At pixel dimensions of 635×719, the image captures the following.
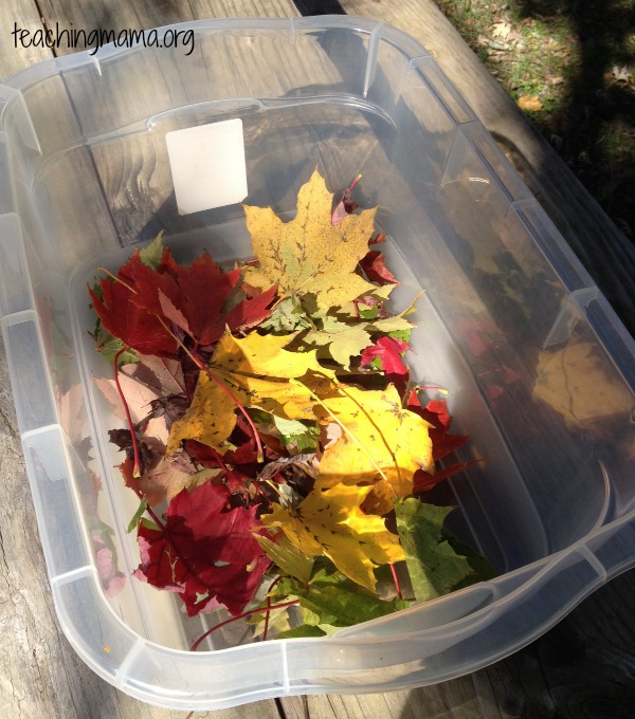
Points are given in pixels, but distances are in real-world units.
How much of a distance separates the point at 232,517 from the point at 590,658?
334mm

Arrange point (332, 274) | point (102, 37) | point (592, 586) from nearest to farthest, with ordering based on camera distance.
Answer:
1. point (592, 586)
2. point (332, 274)
3. point (102, 37)

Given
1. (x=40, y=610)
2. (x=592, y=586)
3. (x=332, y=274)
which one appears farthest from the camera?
(x=332, y=274)

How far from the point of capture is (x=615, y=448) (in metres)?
0.61

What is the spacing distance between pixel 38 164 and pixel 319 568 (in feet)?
1.79

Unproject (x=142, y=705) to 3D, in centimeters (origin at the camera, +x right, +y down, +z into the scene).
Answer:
(-15, 29, 55)

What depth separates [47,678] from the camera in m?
0.56

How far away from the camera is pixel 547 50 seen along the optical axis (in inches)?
55.8

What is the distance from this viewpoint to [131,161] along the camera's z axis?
827 millimetres

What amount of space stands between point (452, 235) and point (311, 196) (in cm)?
19

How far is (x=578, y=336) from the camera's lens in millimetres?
644

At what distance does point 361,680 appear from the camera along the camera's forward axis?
0.49 meters

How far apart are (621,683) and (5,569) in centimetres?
55

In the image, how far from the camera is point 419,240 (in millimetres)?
875

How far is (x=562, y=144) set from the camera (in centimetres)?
127

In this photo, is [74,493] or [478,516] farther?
[478,516]

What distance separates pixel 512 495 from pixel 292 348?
12.1 inches

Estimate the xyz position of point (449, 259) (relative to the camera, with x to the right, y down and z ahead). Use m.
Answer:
(0.16, -0.13, 0.83)

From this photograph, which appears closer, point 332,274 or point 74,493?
point 74,493

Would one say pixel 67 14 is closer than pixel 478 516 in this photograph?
No

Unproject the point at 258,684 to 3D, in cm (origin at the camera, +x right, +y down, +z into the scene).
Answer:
(-4, 22, 45)

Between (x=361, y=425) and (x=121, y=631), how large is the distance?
0.30 meters

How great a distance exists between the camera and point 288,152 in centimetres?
88
